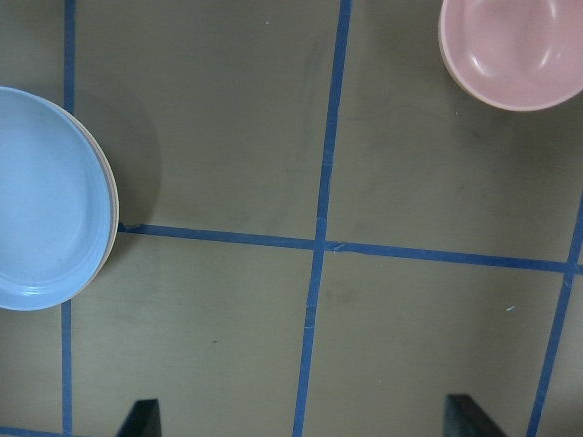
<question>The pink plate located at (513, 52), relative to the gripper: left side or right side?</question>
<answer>right</answer>
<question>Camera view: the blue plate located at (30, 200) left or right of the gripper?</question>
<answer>left</answer>
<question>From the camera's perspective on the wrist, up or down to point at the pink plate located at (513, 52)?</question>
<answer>up</answer>
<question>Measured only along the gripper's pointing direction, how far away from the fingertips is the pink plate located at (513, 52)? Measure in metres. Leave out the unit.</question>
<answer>0.258</answer>
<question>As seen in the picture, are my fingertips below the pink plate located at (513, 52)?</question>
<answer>yes</answer>
